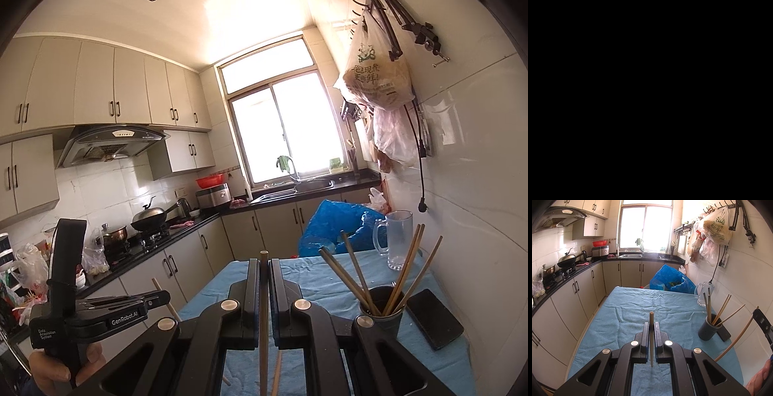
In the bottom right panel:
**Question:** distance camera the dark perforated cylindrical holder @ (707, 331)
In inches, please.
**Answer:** 12.3 inches

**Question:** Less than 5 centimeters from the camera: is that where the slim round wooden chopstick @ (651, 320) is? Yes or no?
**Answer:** no

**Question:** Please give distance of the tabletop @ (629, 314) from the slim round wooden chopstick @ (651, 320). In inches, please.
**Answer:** 13.3 inches

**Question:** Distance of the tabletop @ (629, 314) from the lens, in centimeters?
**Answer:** 43.6 centimeters

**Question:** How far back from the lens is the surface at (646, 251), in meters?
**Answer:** 1.846 meters

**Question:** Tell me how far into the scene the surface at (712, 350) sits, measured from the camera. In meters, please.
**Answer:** 0.292 meters

